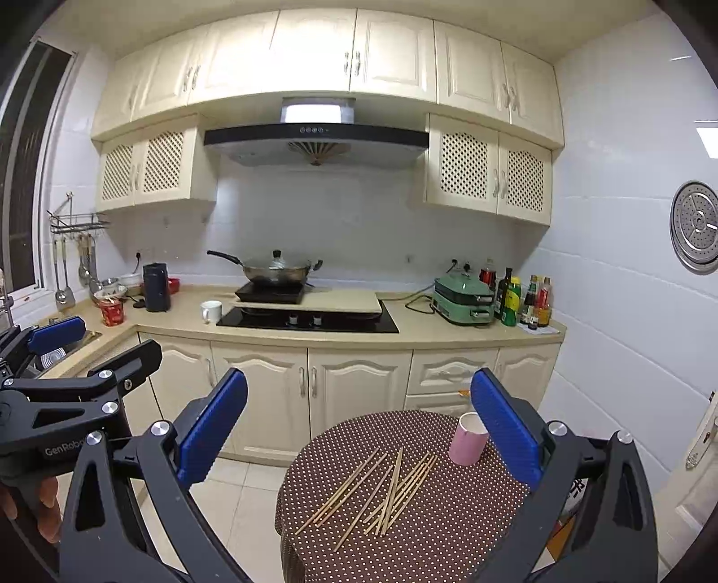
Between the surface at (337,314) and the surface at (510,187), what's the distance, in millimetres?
Straight line: 1035 mm.

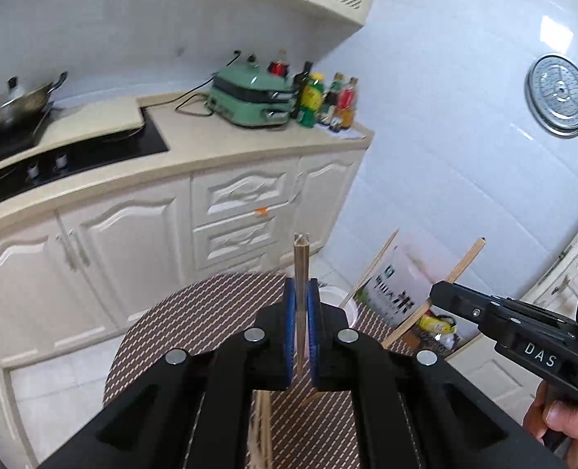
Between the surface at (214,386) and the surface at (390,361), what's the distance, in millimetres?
Straight line: 51 mm.

